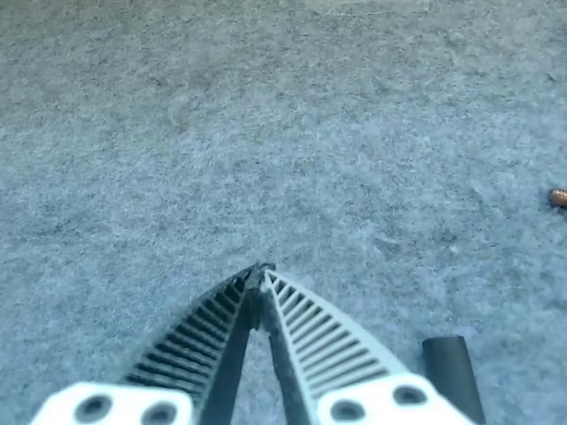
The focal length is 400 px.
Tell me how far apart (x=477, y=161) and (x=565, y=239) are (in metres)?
0.058

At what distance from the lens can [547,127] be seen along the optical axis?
229 mm

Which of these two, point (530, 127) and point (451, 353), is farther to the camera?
point (530, 127)

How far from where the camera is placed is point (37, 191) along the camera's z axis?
0.248m

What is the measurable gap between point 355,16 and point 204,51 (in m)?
0.111

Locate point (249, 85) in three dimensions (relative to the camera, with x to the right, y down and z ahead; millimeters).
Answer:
(-23, -85, 268)

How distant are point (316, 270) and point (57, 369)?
0.136 metres

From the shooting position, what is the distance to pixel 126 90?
0.279 m

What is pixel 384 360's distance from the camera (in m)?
0.084

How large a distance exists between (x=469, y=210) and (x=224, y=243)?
0.431 ft

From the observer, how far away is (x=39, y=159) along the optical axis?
0.850 ft

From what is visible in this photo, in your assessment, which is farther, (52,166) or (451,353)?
(52,166)

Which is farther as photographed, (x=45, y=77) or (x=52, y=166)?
(x=45, y=77)

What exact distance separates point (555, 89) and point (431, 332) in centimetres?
16.9

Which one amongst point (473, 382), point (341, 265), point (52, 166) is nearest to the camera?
point (473, 382)

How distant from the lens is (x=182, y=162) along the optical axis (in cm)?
24.4

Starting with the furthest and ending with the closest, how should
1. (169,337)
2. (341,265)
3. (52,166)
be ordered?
1. (52,166)
2. (341,265)
3. (169,337)

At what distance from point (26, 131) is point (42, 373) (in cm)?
16.5

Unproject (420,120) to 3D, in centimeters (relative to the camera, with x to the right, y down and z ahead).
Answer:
(8.2, -5.5, 24.0)

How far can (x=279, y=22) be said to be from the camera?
29.3 centimetres

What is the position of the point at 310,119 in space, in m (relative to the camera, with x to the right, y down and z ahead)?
(0.017, -0.058, 0.249)

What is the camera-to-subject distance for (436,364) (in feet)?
0.553

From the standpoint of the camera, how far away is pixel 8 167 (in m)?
0.260
